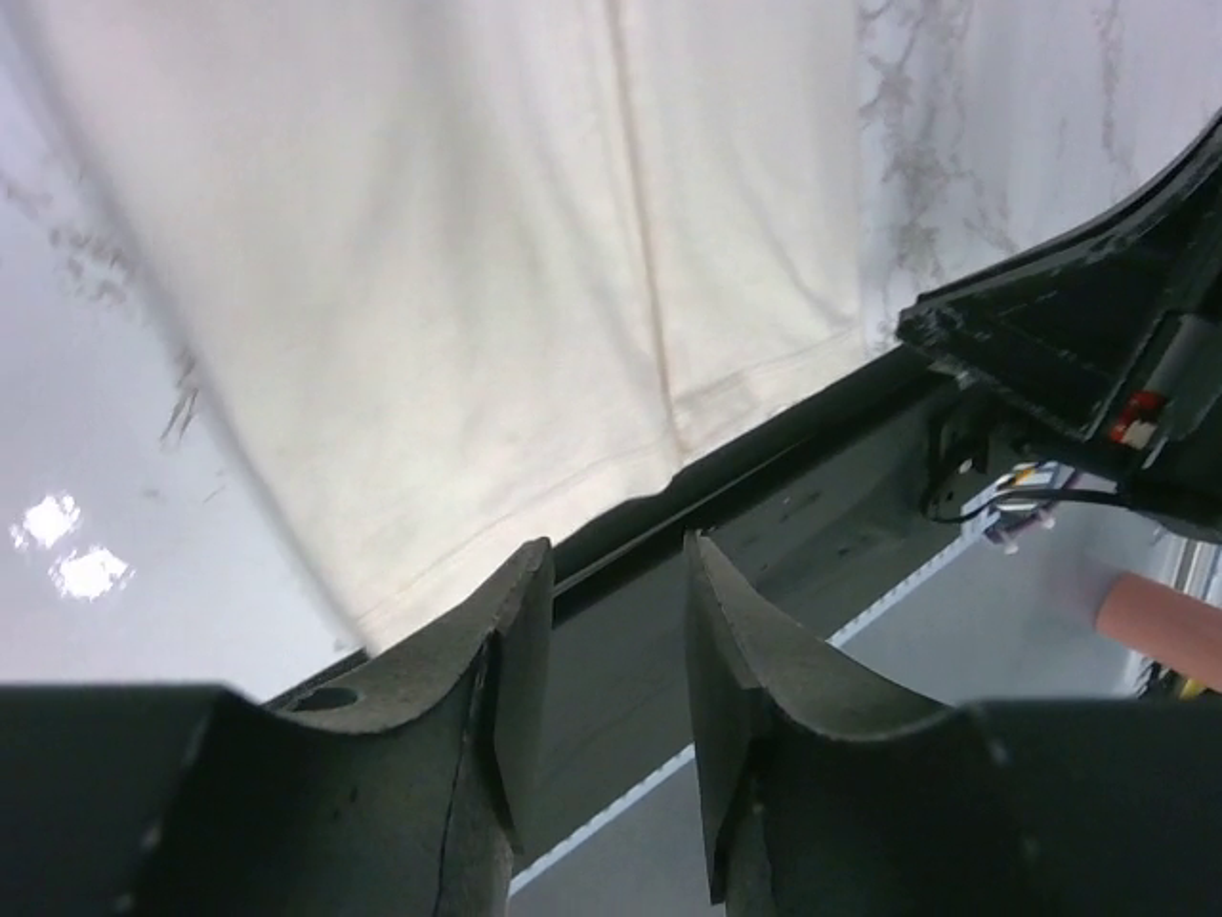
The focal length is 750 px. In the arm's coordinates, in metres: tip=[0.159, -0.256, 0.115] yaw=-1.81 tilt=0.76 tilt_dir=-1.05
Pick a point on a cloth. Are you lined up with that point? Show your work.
Cloth: pixel (489, 258)
Spot straight below the gripper: (417, 413)
Gap right in the picture ≈ 0.027 m
Gap up in the picture ≈ 0.045 m
Picture right, in the arm's axes = (cos(yaw), sin(yaw)) = (cos(-1.81), sin(-1.81)) = (-0.237, -0.972)
Picture up, in the arm's axes = (-sin(yaw), cos(yaw)) = (0.972, -0.237)
Move = gap right × picture right + gap up × picture up = 0.027 × (-0.237, -0.972) + 0.045 × (0.972, -0.237) = (0.037, -0.037) m
Target = tip + move = (0.159, -0.256) + (0.037, -0.037) = (0.196, -0.293) m
Length of the move = √(0.037² + (-0.037)²) = 0.052 m
Lined up (within 0.02 m)? 0.052 ≥ 0.02, so no
